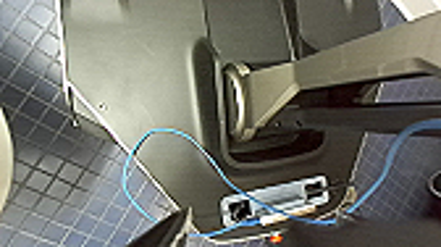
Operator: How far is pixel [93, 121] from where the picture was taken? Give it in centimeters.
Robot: Approximately 36.7 cm.
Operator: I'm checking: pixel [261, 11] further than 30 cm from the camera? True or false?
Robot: True.
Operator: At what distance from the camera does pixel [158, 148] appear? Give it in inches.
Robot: Approximately 14.5 in.
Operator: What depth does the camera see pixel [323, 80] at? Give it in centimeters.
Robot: Approximately 21.2 cm.
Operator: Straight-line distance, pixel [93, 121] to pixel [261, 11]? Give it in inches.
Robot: Approximately 14.8 in.
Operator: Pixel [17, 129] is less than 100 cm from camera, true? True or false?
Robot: True.
